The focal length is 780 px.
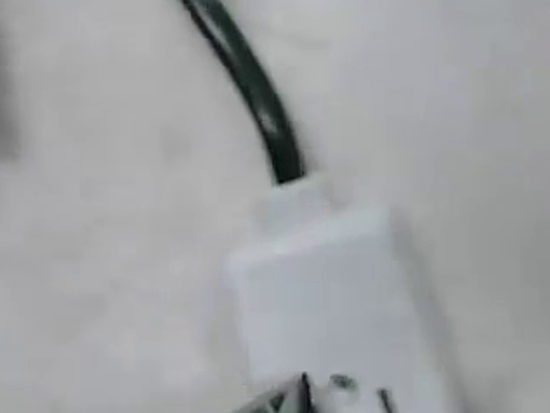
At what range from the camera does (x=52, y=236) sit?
14.7cm

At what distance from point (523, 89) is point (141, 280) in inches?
2.93

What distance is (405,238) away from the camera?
132mm

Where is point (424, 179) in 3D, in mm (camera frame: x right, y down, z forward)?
(25, -5, 130)

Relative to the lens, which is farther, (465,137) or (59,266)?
(59,266)

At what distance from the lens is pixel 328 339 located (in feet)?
0.452

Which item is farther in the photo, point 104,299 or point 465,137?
point 104,299

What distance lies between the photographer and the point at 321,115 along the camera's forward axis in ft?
0.431

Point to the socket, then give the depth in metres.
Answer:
[351, 365], 0.138 metres

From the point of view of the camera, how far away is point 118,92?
138mm

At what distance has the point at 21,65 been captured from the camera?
14.1 centimetres

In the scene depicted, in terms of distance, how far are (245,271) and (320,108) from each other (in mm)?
32

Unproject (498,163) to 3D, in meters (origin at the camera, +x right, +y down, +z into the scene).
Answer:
(0.037, -0.007, 0.127)

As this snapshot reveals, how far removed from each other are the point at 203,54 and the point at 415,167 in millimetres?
40

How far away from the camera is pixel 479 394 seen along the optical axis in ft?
0.445

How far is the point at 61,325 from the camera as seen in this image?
0.150 meters
